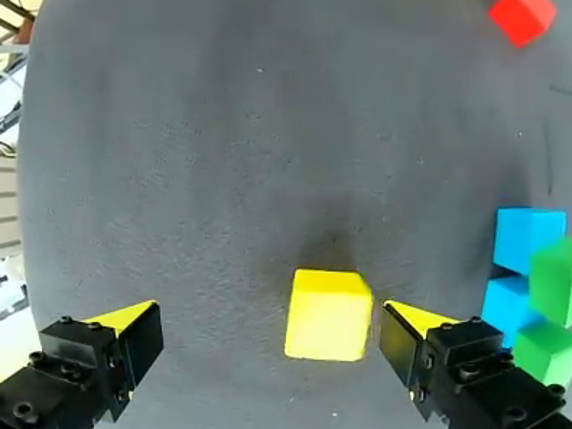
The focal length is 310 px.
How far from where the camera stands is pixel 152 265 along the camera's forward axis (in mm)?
138

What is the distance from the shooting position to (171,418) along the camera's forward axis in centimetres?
14.9

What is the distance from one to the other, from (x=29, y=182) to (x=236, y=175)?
0.132m

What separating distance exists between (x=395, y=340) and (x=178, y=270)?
0.100 meters

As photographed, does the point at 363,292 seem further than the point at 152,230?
No

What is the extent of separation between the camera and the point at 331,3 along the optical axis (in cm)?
12.3

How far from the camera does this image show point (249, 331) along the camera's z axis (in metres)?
0.140

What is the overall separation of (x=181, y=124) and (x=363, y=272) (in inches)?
4.25

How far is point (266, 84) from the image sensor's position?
12.9 centimetres

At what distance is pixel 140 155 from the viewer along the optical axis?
0.435 feet

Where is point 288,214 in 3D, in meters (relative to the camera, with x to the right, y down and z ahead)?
(0.001, 0.000, 0.134)

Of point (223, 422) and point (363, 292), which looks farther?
point (223, 422)

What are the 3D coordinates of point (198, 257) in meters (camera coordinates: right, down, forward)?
(-0.040, 0.020, 0.137)

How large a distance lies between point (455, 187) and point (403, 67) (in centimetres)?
6.3

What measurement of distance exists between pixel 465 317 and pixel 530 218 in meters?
0.063

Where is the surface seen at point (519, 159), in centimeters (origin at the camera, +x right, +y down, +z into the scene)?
(12.7, -2.8, 12.9)

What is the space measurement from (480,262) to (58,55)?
267mm

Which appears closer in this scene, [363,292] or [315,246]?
[363,292]

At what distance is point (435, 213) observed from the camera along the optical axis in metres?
0.133

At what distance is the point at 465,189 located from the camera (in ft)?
0.432

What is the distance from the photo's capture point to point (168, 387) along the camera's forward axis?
0.479 ft
